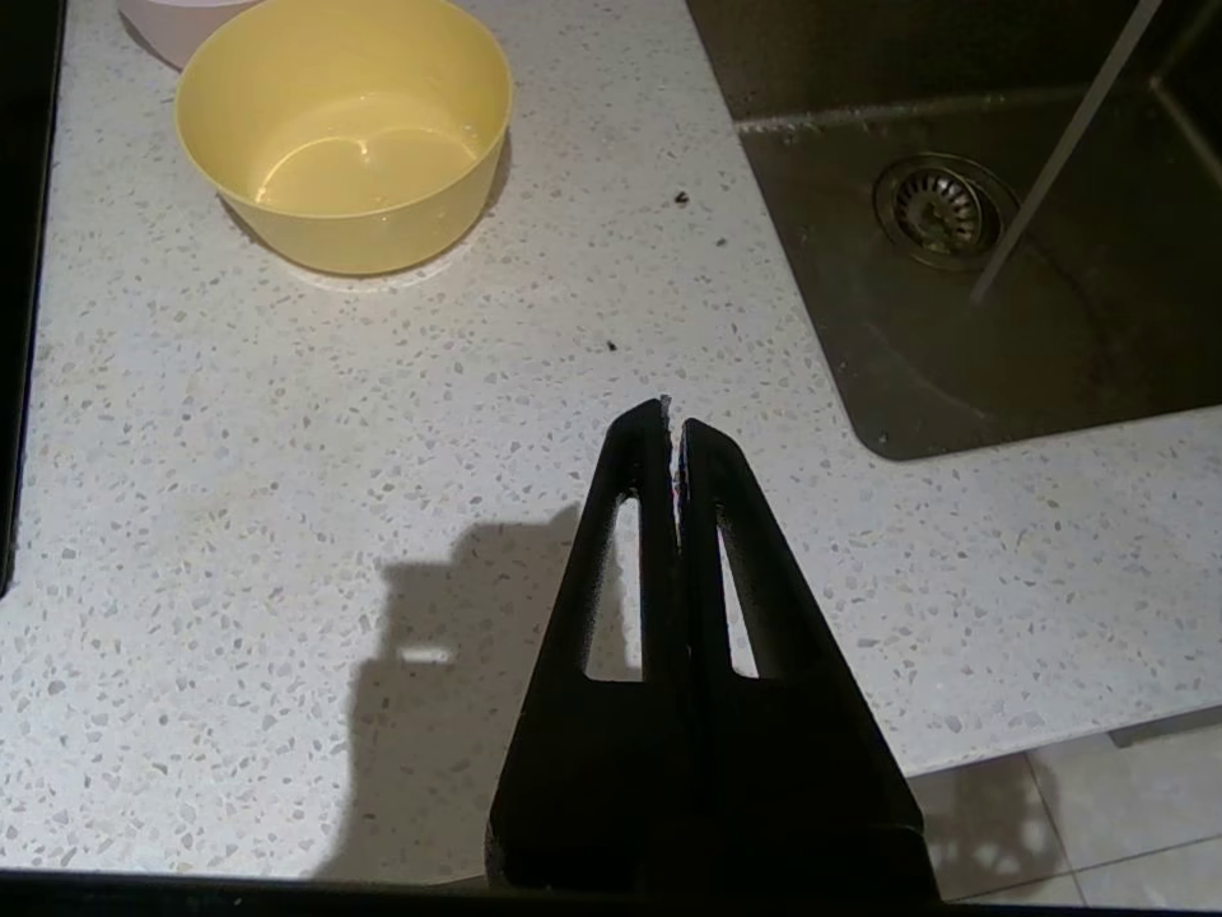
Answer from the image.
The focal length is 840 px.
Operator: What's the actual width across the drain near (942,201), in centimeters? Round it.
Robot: Roughly 10 centimeters.
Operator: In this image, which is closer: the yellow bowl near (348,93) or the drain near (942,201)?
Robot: Pretty sure it's the yellow bowl.
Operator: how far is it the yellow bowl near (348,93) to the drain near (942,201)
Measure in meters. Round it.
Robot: The distance is about 0.48 meters.
